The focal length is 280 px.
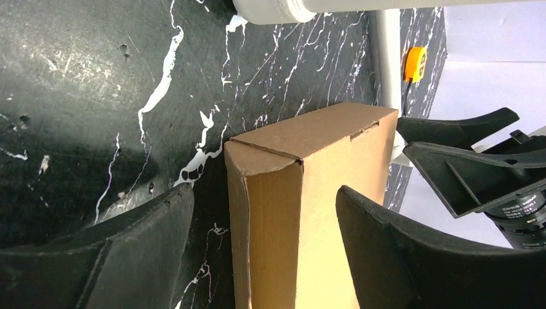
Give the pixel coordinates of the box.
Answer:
[322, 167]

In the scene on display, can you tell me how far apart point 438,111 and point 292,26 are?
2.395ft

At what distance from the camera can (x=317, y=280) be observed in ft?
0.681

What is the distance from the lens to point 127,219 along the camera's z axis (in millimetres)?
94

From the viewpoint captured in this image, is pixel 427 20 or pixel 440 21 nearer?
pixel 427 20

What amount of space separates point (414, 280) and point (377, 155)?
204 millimetres

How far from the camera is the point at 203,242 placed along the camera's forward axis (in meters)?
0.197

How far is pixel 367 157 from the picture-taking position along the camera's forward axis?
9.43 inches

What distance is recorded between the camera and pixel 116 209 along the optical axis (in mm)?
142

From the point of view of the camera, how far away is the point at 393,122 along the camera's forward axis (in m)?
0.277

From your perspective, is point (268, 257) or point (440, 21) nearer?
point (268, 257)

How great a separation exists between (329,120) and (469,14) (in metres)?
0.614

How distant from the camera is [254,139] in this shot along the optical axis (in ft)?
0.616

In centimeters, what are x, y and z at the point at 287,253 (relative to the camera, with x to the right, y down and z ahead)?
(1.2, 6.1, 17.7)

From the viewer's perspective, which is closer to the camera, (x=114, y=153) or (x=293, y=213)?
(x=114, y=153)

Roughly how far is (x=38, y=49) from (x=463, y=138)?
14.23 inches

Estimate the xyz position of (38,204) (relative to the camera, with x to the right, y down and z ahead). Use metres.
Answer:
(-0.096, 0.020, 0.115)

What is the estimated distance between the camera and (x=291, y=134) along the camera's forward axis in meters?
0.198
